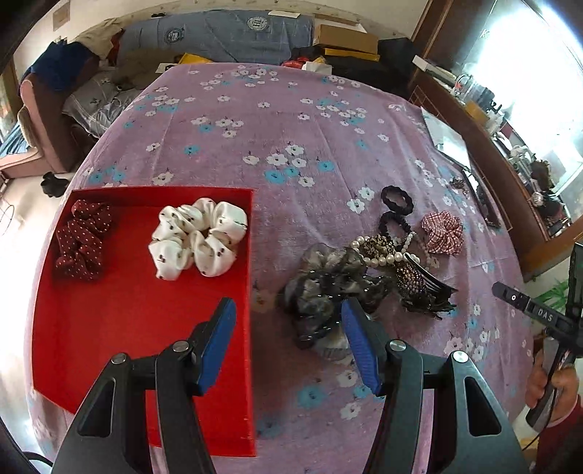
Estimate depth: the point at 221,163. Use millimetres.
roughly 268 millimetres
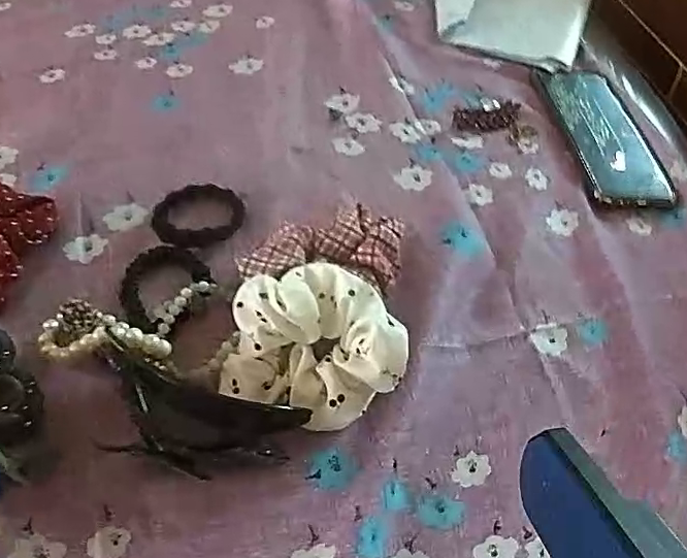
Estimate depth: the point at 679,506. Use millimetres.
roughly 298 millimetres
